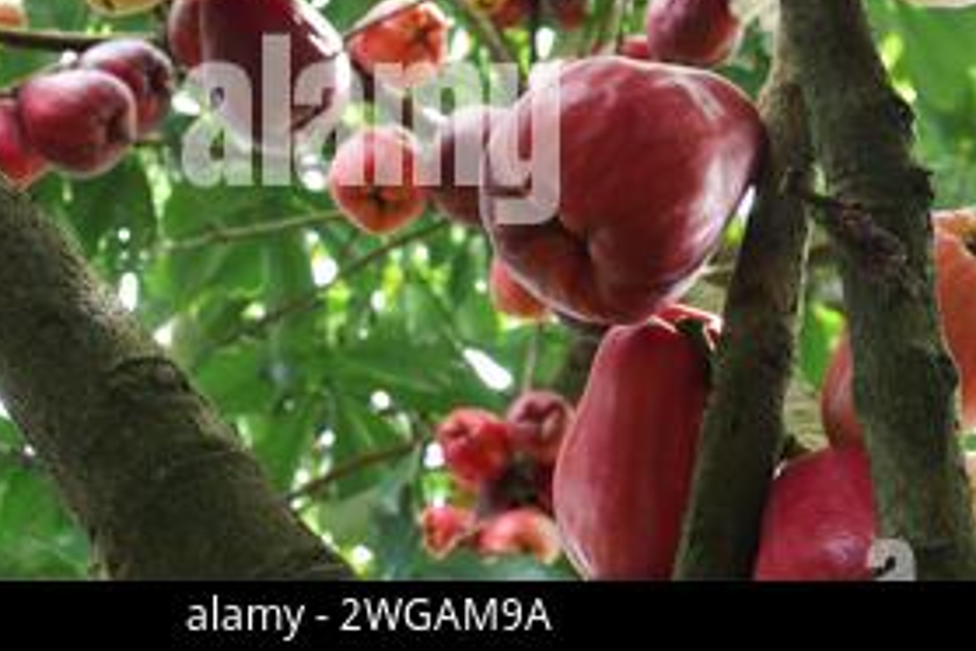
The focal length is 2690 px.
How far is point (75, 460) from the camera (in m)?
0.72
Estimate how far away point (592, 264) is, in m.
0.78
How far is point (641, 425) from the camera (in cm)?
75.4
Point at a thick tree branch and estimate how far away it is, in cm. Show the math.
Pixel: (753, 355)
Endpoints: (718, 572), (781, 40)
Apparent size = sqrt((781 - 718)**2 + (572 - 40)**2) = 536 px
Physical size ~ 13.7 cm
Distance from the camera = focal length * physical size / apparent size = 2690 * 13.7 / 536 = 68.8 cm
